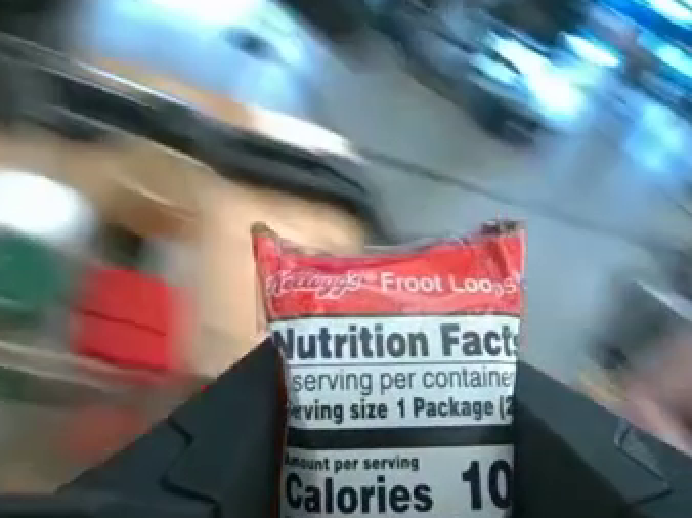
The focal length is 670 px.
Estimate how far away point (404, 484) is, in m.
0.08
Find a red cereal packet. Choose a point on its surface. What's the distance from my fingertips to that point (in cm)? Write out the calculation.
Where the fingertips would meet: pixel (391, 362), depth ≈ 10.9 cm
Red cereal packet: pixel (392, 387), depth ≈ 8.4 cm
Ahead = object depth - fingertip depth = 8.4 - 10.9 = -2.5 cm
Right of the fingertips ≈ -0.2 cm
Down from the fingertips ≈ -0.1 cm
Distance = √(ahead² + right² + down²) = √((-2.5)² + (-0.2)² + (-0.1)²) = 2.5 cm
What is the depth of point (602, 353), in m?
2.65
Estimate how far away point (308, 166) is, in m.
0.69
